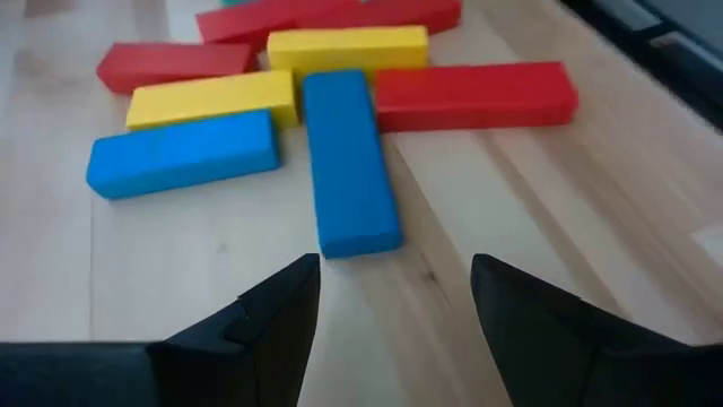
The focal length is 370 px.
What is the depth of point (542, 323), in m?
0.071
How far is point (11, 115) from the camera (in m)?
0.180
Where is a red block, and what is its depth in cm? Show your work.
Location: (515, 95)
Opposite edges: (376, 101), (576, 92)
Size in pixels = sqrt((576 - 376)**2 + (101 - 92)**2) = 200 px
True size ~ 8.8 cm
Distance from the camera = focal length * true size / size in pixels = 370 * 8.8 / 200 = 16.3 cm
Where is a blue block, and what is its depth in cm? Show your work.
Location: (357, 218)
Opposite edges: (312, 168), (383, 157)
Size in pixels = sqrt((383 - 312)**2 + (168 - 157)**2) = 72 px
True size ~ 2.7 cm
Distance from the camera = focal length * true size / size in pixels = 370 * 2.7 / 72 = 13.9 cm
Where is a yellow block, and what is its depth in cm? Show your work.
Location: (166, 103)
Opposite edges: (131, 100), (294, 99)
Size in pixels = sqrt((294 - 131)**2 + (100 - 99)**2) = 163 px
True size ~ 7.2 cm
Distance from the camera = focal length * true size / size in pixels = 370 * 7.2 / 163 = 16.3 cm
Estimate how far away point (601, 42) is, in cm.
19.8
